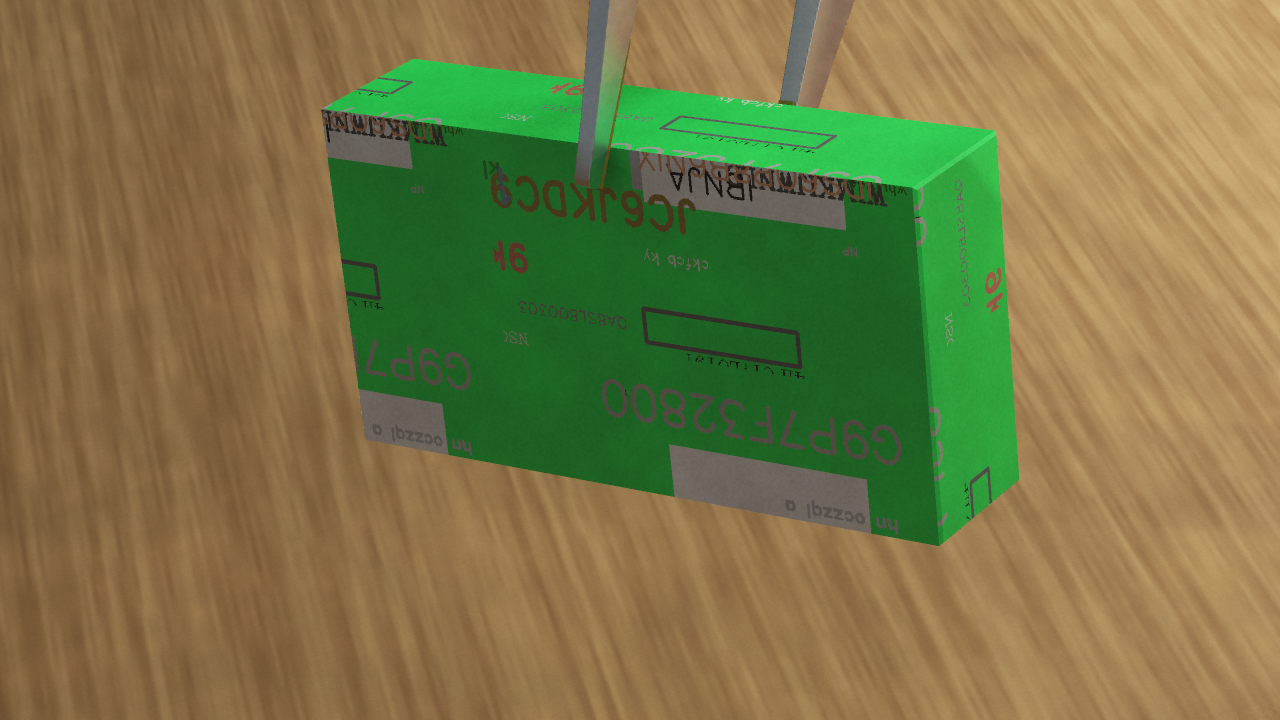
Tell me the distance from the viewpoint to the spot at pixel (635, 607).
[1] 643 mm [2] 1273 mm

[2]

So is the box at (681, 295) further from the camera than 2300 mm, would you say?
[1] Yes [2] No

[2]

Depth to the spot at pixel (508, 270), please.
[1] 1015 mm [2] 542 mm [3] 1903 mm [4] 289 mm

[1]

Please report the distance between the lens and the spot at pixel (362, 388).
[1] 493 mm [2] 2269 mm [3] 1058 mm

[3]

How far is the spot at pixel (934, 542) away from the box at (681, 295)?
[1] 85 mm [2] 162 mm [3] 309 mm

[1]

